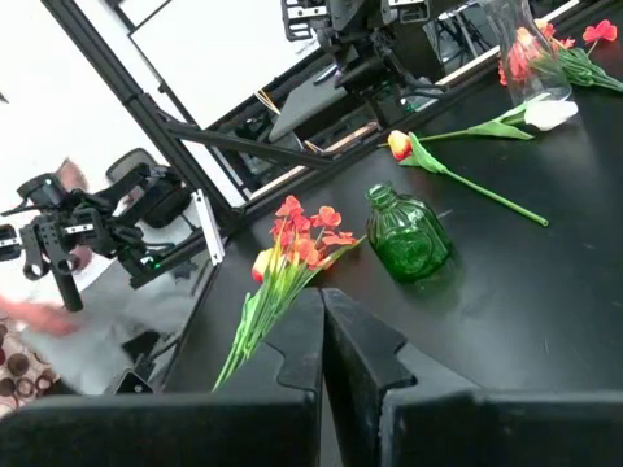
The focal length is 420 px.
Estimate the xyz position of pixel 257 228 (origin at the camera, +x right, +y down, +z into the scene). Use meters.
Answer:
(-0.097, -0.008, 0.749)

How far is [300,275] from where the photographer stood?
1.523 feet

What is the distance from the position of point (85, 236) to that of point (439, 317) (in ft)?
2.223

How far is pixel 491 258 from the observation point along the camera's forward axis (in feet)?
1.146

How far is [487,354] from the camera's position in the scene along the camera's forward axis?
279mm

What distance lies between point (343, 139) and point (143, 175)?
398 mm

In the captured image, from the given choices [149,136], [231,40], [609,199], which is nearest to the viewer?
[609,199]

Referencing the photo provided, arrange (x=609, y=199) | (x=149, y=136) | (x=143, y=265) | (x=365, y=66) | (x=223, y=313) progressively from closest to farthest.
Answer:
(x=609, y=199) → (x=223, y=313) → (x=365, y=66) → (x=149, y=136) → (x=143, y=265)

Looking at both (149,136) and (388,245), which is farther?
(149,136)

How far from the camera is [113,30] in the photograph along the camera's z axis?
3078mm

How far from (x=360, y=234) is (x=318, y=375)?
45.3cm

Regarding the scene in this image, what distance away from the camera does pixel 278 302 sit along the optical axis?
0.445 m

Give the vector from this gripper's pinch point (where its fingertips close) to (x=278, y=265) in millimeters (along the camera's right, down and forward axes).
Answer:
(-42, 17, 365)

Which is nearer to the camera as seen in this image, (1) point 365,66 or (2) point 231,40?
(1) point 365,66

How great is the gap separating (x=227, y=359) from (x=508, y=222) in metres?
0.310

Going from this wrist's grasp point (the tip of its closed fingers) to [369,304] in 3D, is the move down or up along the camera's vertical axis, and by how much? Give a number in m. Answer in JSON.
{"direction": "down", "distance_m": 0.047}

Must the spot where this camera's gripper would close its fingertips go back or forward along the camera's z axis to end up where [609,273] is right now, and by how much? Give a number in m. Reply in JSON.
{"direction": "forward", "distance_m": 0.168}

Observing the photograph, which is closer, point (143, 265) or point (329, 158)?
point (329, 158)

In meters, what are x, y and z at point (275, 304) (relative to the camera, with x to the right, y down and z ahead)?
(-0.038, 0.075, 0.444)

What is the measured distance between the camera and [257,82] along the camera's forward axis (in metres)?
3.170

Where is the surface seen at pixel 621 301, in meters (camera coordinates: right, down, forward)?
(0.183, 0.040, 0.257)

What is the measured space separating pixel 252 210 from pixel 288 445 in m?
0.780

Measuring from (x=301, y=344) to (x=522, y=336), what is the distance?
0.249 m

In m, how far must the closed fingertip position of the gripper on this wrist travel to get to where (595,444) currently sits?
0.075

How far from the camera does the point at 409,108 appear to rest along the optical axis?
28.21 inches

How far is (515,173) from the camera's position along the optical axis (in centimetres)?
42.9

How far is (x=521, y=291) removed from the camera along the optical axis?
30.6 cm
